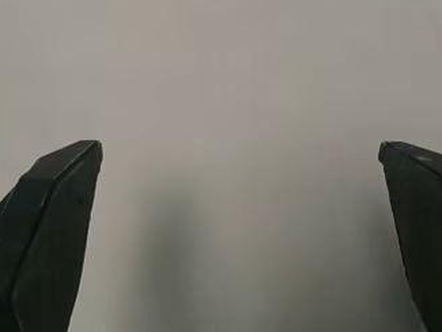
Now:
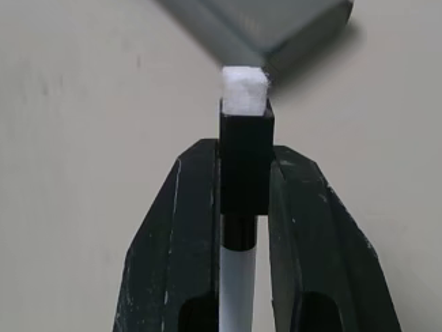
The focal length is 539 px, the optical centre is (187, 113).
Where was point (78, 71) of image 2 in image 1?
out of view
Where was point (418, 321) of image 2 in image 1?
out of view
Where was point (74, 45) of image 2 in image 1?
out of view
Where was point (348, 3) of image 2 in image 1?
out of view
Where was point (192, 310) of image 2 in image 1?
on the gripper
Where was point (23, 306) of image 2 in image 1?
[76, 36]
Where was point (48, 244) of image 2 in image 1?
out of view
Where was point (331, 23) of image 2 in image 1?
out of view
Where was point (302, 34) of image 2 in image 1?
out of view
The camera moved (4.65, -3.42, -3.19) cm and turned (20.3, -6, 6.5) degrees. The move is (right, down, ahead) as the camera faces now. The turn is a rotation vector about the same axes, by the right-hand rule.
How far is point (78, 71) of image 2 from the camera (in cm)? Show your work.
Match in image 1: out of view, so can't triangulate
Depth by eye ≈ 25.0 cm
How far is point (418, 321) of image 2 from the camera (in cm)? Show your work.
Match in image 1: out of view, so can't triangulate
Depth by eye ≈ 19.1 cm
